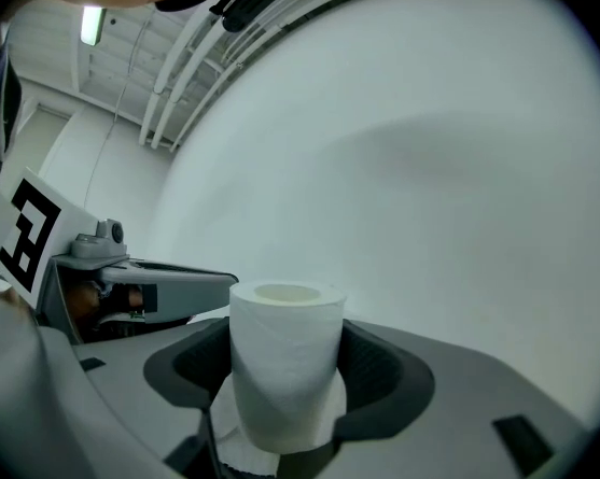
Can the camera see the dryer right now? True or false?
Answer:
False
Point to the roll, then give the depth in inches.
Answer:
(282, 366), 3 inches
